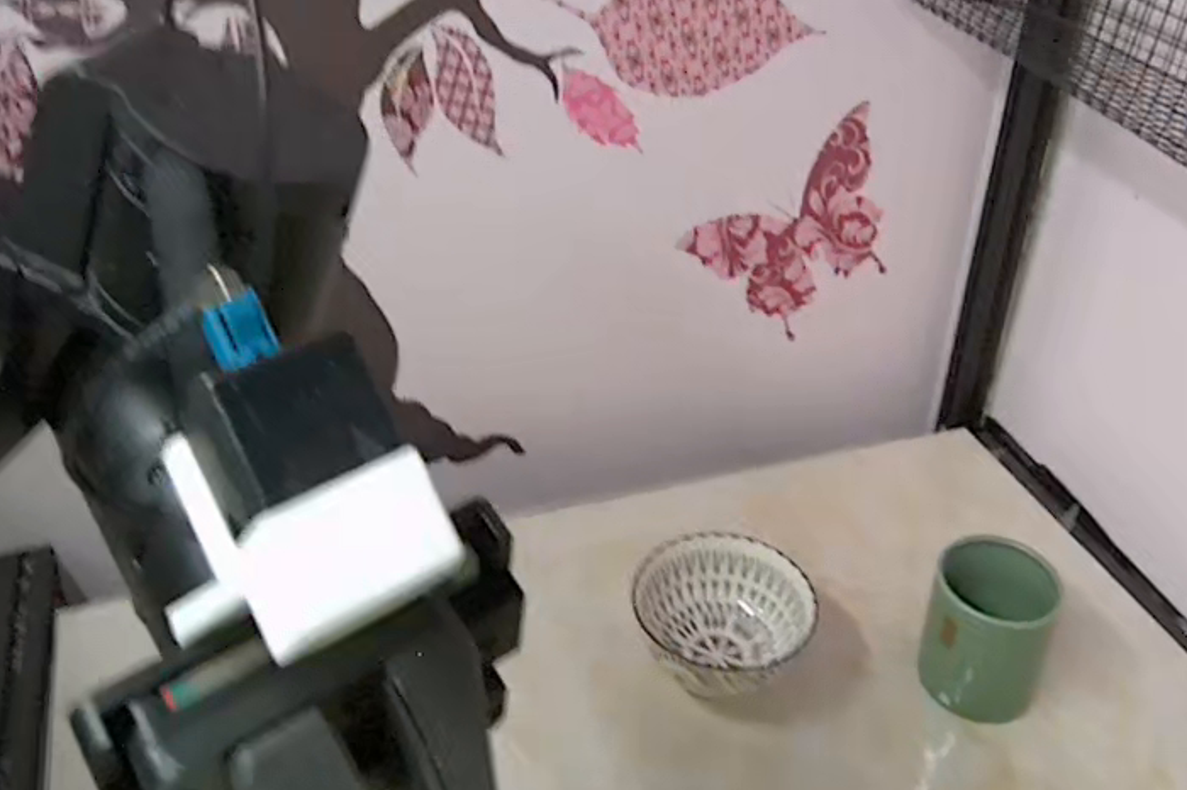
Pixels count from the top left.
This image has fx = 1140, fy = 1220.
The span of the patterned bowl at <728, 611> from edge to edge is 10.3cm.
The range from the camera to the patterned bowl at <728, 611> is 74.8cm.
